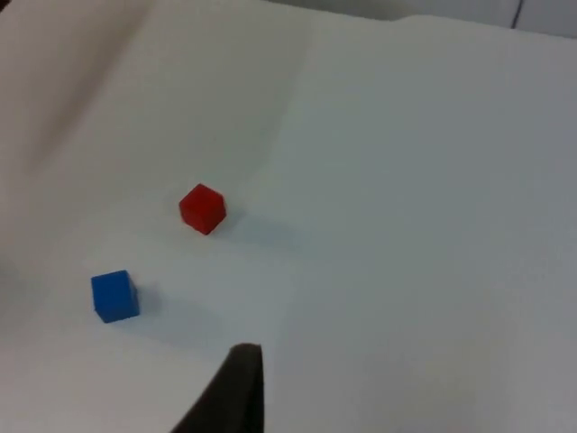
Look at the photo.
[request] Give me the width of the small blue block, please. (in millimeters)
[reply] 33 millimeters.
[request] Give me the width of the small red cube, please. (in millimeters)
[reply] 40 millimeters.
